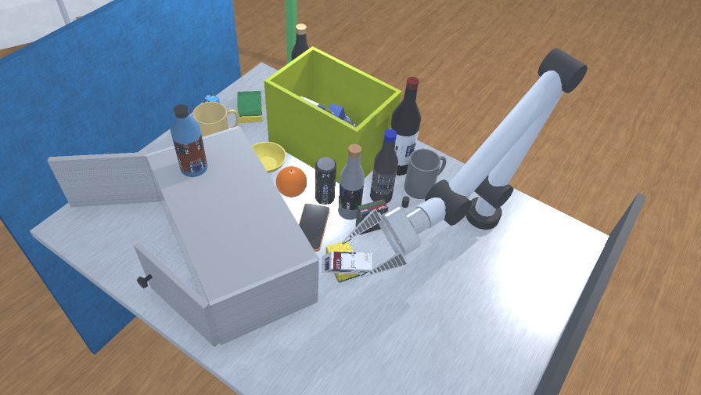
How far away from the viewer does the can at x=325, y=180 sit? In m, please. Round it. Tell me briefly.
It's roughly 1.4 m from the lens.
How much further from the camera does the bottle at x=385, y=169 appear to be than pixel x=199, y=241? In m, please. Round it. Tell me briefly.
Something like 0.2 m.
The bottle at x=385, y=169 is how far from the mug at x=420, y=178? In m, please. Round it. Tell me briefly.
That's roughly 0.1 m.
Can you tell me which is farther away, the mug at x=420, y=178 or pixel x=143, y=384? Tell me briefly.
Pixel x=143, y=384 is further away.
